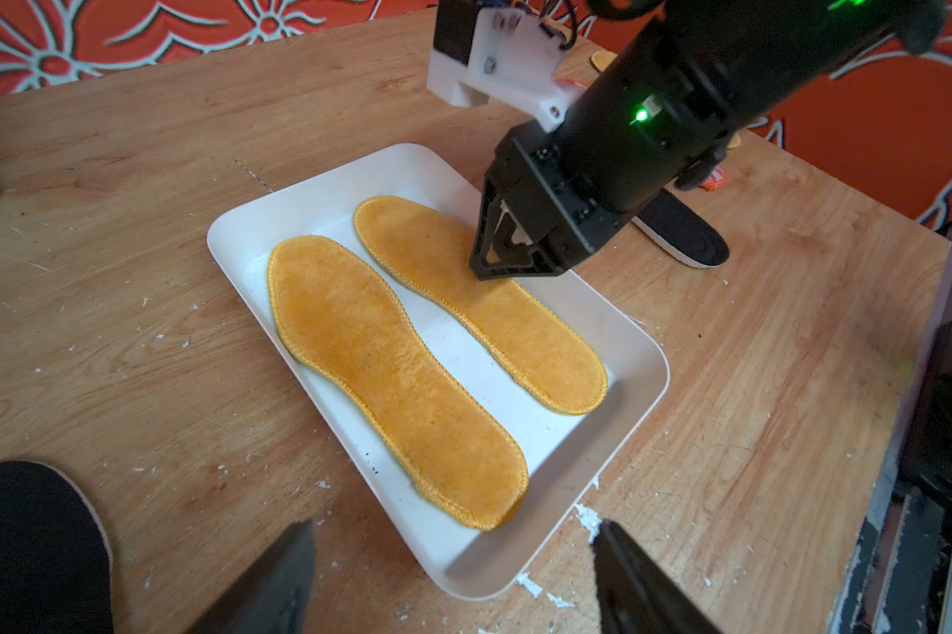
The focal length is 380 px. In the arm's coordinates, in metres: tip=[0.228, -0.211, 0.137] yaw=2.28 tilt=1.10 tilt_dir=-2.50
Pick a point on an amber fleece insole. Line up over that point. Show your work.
Amber fleece insole: pixel (348, 332)
Going straight down, the gripper lands at: (418, 577)
Offset right in the picture: about -0.054 m
Offset up in the picture: about 0.126 m
Picture right, in the arm's axes = (cos(yaw), sin(yaw)) = (cos(2.28), sin(2.28)) = (-0.651, 0.759)
Picture up, in the arm's axes = (-sin(yaw), cos(yaw)) = (-0.759, -0.651)
Move = offset right * picture right + offset up * picture up = -0.054 * (-0.651, 0.759) + 0.126 * (-0.759, -0.651) = (-0.060, -0.123) m
Goal = tip + move = (0.228, -0.211) + (-0.060, -0.123) = (0.168, -0.334) m
Distance to move = sqrt((-0.060)^2 + (-0.123)^2) = 0.137 m
Already lined up (within 0.02 m)? 0.137 >= 0.02, so no
